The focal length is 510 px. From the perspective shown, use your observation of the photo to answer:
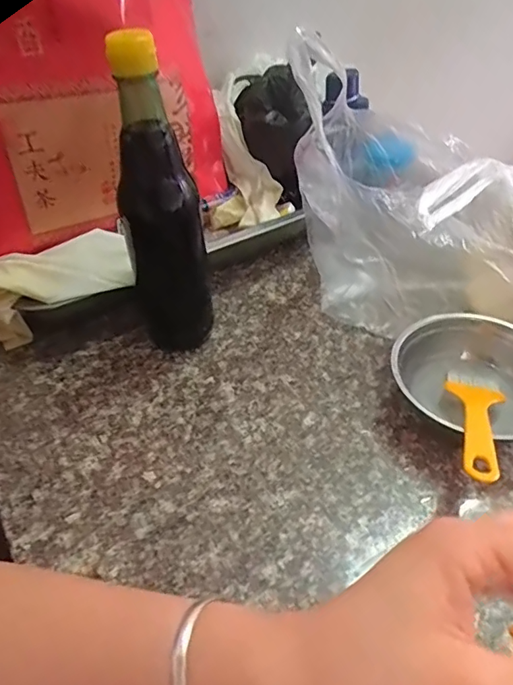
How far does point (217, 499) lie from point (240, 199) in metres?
0.34

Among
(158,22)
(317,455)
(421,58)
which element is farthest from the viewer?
(421,58)

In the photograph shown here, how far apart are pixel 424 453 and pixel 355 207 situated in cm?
18.3

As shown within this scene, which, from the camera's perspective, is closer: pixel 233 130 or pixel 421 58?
pixel 233 130

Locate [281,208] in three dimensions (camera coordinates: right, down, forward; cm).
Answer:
(2.6, -14.2, 54.7)

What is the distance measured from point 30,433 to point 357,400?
25.7cm

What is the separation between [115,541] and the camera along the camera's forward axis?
330 millimetres

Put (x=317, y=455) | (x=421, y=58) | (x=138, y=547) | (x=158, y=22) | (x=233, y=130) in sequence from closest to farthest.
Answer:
(x=138, y=547) → (x=317, y=455) → (x=158, y=22) → (x=233, y=130) → (x=421, y=58)

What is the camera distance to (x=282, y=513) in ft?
1.11

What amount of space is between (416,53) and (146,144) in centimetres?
74.8

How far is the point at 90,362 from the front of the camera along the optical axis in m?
0.45

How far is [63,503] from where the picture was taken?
35.1 cm

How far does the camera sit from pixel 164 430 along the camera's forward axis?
0.40 metres

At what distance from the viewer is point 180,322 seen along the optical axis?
1.666 feet

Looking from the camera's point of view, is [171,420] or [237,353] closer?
[171,420]

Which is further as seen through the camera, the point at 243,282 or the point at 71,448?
the point at 243,282

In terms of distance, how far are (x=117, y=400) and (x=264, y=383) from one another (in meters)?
0.12

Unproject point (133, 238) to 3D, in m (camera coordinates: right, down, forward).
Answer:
(-0.098, -0.083, 0.408)

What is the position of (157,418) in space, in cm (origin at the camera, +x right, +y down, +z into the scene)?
(-7.7, 6.0, 40.2)

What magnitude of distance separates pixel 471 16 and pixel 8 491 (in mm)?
1028

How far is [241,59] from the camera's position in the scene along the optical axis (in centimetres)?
61.6

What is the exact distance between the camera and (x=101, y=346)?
464 millimetres

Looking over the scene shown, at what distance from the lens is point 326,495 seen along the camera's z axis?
347mm
